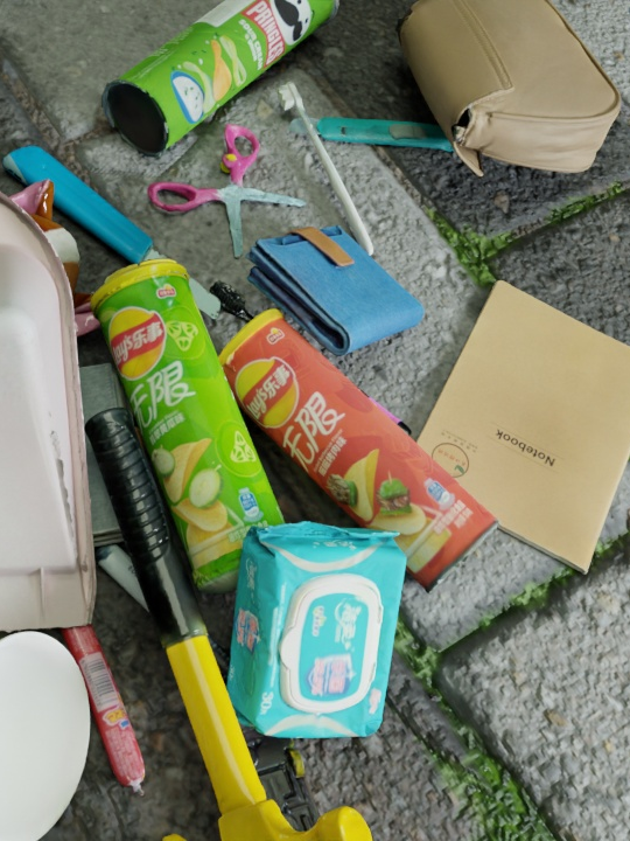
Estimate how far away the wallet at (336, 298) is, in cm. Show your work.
Edge pixels: (273, 237), (387, 338)
Physical size across the line of sight: about 11.3 cm
Apparent size = sqrt((387 - 273)^2 + (338 - 237)^2) = 152 px
Focal length: about 1070 px
Distance from the camera = focal length * physical size / apparent size = 1070 * 11.3 / 152 = 79.5 cm
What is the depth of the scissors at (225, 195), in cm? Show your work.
Edge pixels: (158, 210), (255, 135)
Physical size across the line of sight: about 10.0 cm
Apparent size = sqrt((255 - 158)^2 + (210 - 135)^2) = 123 px
Distance from the camera = focal length * physical size / apparent size = 1070 * 10.0 / 123 = 87.0 cm
